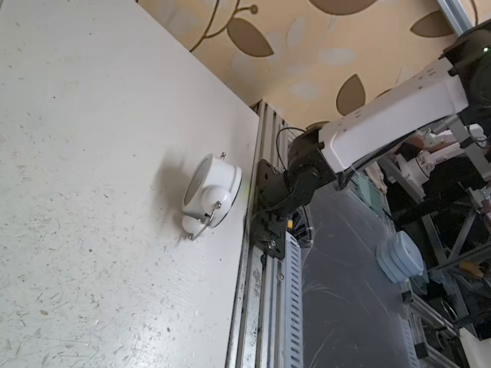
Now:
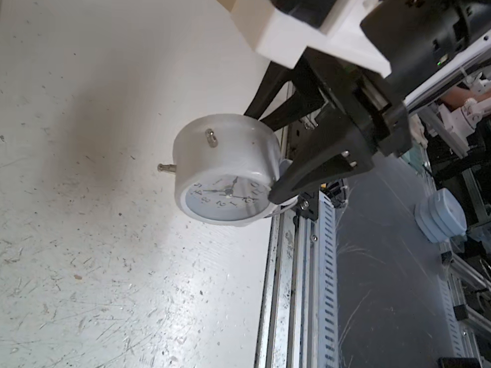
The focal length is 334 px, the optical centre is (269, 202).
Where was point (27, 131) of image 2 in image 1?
[2, 168]
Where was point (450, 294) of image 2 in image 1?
[411, 333]
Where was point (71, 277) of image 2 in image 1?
[37, 313]
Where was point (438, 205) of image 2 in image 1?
[397, 246]
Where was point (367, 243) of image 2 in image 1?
[332, 282]
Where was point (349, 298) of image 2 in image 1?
[314, 336]
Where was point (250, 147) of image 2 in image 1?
moved
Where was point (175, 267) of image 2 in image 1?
[143, 303]
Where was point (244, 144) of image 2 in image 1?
moved
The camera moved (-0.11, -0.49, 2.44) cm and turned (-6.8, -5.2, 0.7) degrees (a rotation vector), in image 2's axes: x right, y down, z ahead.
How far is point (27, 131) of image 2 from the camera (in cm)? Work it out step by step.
Match in image 1: (2, 168)
Lens distortion: small
With the camera's turn undone = (2, 168) rotated by (6.8, 5.2, -0.7) degrees = (44, 134)
Parallax in x = 44 − 27 = 17 px
Pixels from centre = 44 − 269 = -225 px
Depth = (focal length × move right − pixels from centre × move ahead) ÷ parallax = (334 × (-0.11) − (-225) × 2.44) ÷ 17 = (-36.74 − (-549)) ÷ 17 = 512.26 ÷ 17 = 30.1 cm
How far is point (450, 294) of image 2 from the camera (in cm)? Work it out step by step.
Match in image 1: (411, 333)
Lens distortion: small, but non-square pixels can throw off triangulation
Depth by eye ≈ 73.6 cm
